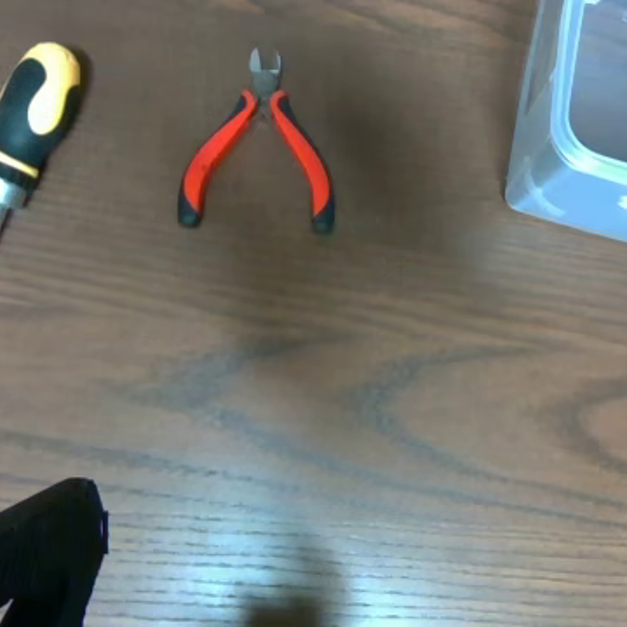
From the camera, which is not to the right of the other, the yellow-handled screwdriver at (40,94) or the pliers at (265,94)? The yellow-handled screwdriver
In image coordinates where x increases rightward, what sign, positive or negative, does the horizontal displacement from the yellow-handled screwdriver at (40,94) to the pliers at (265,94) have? Positive
